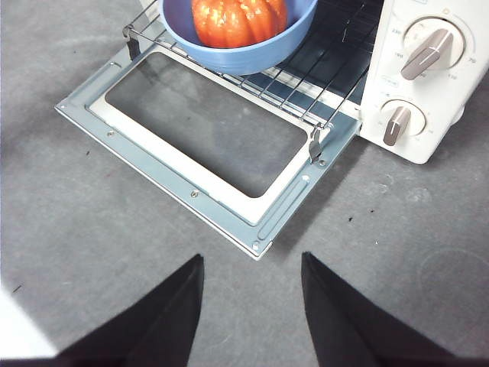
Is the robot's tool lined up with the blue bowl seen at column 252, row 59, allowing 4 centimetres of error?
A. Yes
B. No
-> B
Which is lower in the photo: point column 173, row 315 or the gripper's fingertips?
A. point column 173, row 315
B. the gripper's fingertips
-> A
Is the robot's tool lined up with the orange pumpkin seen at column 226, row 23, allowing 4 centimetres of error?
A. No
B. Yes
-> A
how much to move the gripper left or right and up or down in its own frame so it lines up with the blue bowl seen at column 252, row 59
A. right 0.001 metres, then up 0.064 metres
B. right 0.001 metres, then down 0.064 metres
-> A
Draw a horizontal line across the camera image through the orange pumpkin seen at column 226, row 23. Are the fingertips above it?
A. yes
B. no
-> B
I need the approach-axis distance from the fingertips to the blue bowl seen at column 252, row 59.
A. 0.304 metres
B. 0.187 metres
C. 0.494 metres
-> B
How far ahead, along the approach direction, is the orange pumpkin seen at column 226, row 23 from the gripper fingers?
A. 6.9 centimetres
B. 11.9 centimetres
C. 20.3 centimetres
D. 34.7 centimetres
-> C
